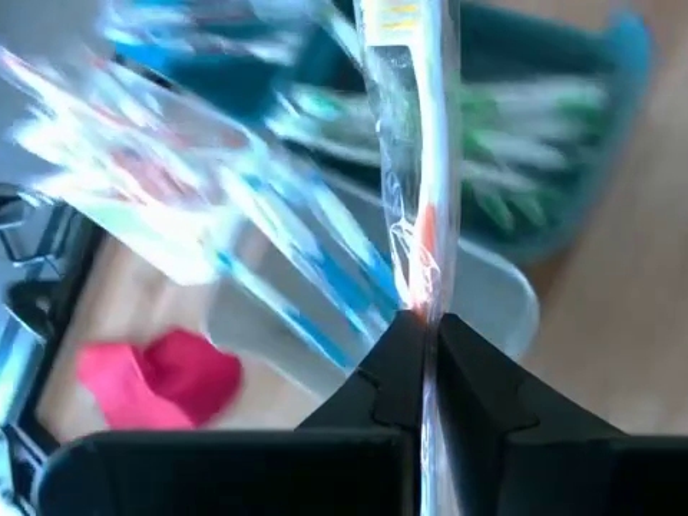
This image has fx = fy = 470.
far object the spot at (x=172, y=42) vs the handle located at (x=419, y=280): spot at (x=172, y=42)
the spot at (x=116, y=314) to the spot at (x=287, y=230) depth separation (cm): 17
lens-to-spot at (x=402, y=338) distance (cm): 9
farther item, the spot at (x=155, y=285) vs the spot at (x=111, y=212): spot at (x=155, y=285)
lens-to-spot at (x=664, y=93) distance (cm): 28
